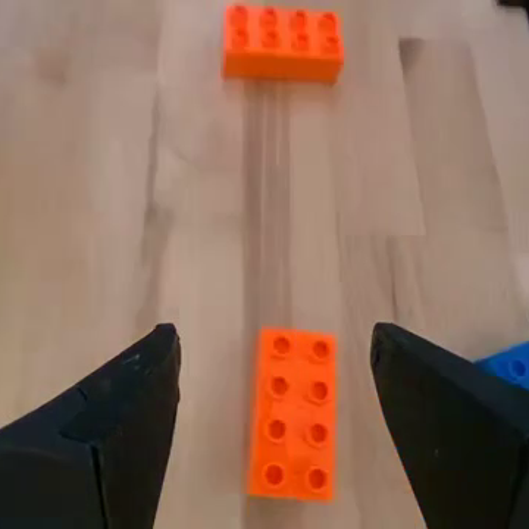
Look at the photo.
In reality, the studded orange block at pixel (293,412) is 3.2 centimeters wide.
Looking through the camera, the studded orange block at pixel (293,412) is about 17.9 centimeters away.
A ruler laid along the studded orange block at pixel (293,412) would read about 6.2 centimeters.
